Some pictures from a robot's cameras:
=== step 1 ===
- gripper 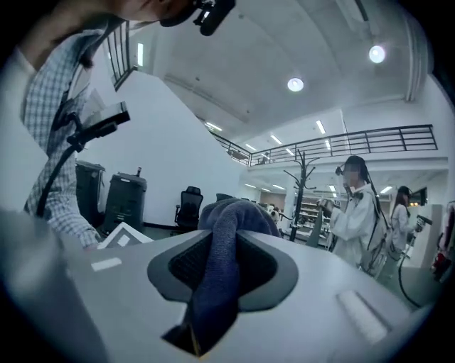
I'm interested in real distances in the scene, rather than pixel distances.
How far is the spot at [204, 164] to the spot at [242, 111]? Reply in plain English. Just about 3.66 m.
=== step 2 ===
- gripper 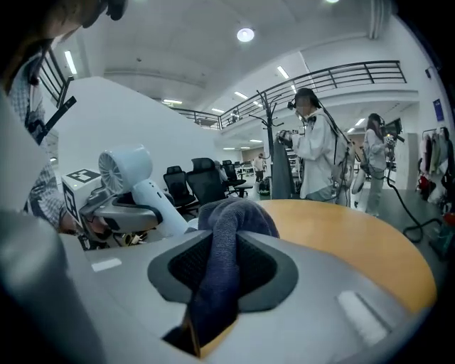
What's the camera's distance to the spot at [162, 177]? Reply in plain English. Depth: 2.09 m.
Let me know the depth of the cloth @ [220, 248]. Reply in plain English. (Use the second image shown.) Maybe 0.09 m.
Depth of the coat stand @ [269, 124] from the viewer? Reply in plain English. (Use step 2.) Estimated at 0.92 m.
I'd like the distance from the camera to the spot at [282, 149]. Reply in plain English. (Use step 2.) It's roughly 0.86 m from the lens.
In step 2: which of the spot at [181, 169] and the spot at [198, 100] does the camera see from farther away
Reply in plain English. The farther one is the spot at [198, 100].
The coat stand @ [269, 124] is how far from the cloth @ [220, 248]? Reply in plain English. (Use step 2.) My estimate is 1.11 m.
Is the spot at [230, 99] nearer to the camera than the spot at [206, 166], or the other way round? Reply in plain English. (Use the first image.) Pretty sure it's the spot at [206, 166].
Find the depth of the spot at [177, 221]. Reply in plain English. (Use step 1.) Looks like 1.90 m.
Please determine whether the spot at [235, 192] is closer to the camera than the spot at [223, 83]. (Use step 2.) Yes.
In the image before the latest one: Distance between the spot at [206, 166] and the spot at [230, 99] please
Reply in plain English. My estimate is 3.50 m.
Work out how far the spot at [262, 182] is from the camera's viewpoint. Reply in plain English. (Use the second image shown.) That's 2.71 m.
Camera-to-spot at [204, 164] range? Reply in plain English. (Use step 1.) Depth: 2.59 m.
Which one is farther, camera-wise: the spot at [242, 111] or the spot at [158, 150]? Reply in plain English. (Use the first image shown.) The spot at [242, 111] sits farther back.
